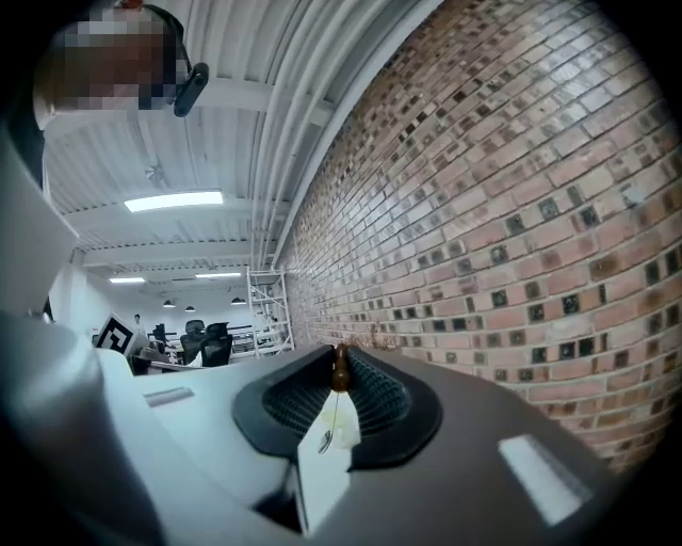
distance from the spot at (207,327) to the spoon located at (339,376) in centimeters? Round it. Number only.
191
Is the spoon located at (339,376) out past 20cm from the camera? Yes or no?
No.
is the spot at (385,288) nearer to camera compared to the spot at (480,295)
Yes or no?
No.
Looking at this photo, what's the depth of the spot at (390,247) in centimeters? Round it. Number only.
70
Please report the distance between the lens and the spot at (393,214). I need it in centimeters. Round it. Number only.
67
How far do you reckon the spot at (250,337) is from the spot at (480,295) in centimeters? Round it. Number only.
553
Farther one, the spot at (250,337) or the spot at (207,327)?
spot at (250,337)
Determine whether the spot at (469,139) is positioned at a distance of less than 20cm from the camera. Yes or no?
No.
